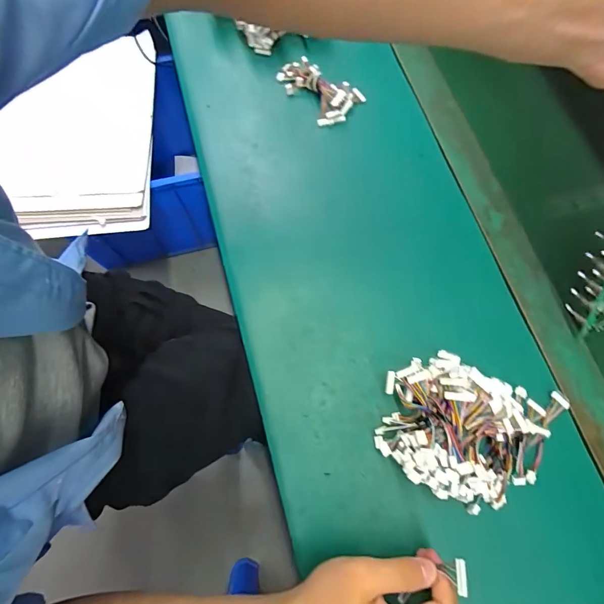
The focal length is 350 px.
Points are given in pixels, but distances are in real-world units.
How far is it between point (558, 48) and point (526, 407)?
0.32m

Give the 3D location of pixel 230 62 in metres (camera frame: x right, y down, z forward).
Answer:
(-0.104, -0.347, 0.514)

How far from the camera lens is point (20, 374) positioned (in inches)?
10.10

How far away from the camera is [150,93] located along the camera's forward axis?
919mm

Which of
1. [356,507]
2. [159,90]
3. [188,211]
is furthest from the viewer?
[159,90]

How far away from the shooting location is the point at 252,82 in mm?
501

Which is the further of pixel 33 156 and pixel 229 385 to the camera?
pixel 33 156

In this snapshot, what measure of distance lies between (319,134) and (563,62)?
310mm

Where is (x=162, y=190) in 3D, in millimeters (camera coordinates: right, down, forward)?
(-360, -289, 918)

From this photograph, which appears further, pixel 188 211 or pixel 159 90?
pixel 159 90

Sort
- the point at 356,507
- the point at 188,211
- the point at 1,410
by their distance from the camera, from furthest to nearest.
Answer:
the point at 188,211
the point at 356,507
the point at 1,410

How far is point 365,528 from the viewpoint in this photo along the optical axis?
0.34 meters

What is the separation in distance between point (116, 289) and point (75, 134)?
59.1cm

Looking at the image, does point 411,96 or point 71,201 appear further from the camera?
point 71,201

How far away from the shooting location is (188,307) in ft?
1.83

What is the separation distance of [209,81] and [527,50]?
1.380ft

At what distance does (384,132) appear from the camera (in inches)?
18.71

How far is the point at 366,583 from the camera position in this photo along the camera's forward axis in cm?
27.6

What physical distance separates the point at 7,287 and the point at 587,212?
0.60 m

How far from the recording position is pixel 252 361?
389mm

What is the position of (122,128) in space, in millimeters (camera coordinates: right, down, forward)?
(-458, -442, 905)

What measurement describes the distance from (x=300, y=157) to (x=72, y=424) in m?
0.40

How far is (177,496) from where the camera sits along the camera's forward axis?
95.1cm
